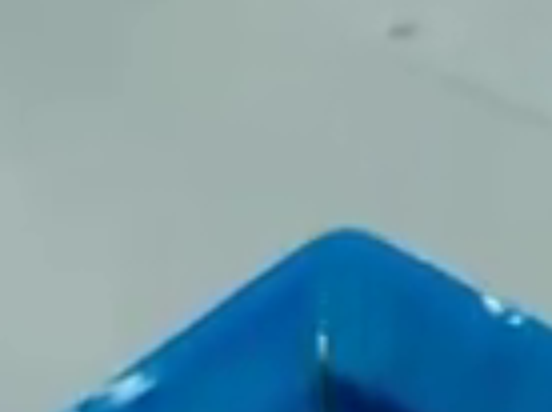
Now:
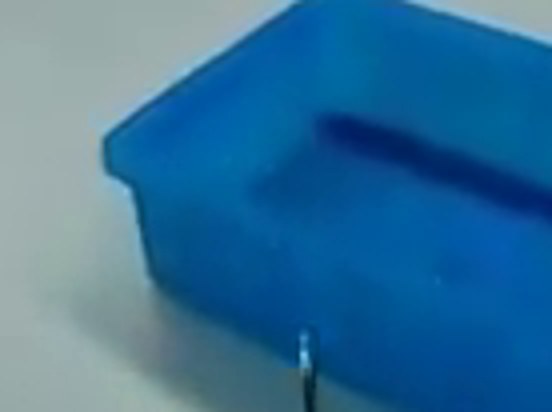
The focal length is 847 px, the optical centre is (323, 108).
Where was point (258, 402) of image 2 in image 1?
out of view
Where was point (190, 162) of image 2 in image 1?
out of view
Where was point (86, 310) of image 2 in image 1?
out of view
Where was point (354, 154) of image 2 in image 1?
out of view
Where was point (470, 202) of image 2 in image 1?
out of view
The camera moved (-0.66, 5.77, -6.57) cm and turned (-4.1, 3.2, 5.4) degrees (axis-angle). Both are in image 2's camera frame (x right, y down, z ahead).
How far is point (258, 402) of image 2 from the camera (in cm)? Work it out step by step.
Same point in image 1: out of view, so can't triangulate
Depth by eye ~ 21.8 cm
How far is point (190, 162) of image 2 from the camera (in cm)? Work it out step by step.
Same point in image 1: out of view, so can't triangulate
Depth by eye ~ 25.6 cm
